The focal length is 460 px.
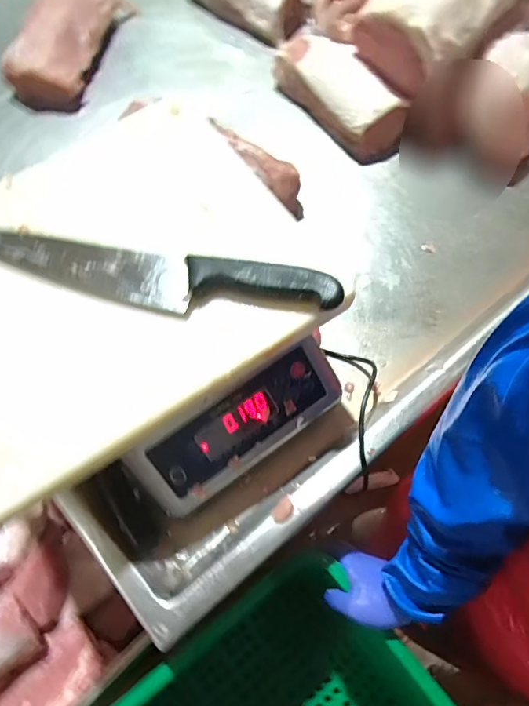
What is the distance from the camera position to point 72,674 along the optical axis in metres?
0.615

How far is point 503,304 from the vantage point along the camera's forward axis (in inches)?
21.53

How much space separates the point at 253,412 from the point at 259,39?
0.633m

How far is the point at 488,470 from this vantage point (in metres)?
0.320

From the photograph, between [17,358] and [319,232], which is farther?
[319,232]

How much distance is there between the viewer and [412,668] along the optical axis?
45.6 cm

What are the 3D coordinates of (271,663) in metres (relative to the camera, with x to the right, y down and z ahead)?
(0.010, 0.487, 0.656)

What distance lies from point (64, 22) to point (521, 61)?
0.623 metres

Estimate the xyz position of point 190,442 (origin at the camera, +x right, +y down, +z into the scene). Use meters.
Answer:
(-0.071, 0.088, 0.438)

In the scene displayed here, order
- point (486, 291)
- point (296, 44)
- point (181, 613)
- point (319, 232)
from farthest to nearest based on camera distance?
point (296, 44), point (319, 232), point (486, 291), point (181, 613)

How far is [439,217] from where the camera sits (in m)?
0.628

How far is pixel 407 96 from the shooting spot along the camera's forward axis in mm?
662

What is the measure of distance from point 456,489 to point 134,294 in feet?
1.029

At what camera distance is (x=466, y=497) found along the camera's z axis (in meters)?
0.337

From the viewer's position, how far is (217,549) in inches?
17.28

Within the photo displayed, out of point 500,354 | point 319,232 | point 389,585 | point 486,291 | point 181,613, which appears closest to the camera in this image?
point 500,354

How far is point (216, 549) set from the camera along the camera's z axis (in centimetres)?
43.9

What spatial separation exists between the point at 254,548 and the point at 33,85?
0.698 metres

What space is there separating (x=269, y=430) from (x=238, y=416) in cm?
3.5

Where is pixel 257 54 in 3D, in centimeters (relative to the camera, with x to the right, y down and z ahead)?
(-0.9, -44.2, 77.2)

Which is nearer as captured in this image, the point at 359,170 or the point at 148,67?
the point at 359,170

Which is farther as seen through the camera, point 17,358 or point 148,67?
point 148,67

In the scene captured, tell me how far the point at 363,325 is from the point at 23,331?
36.2cm
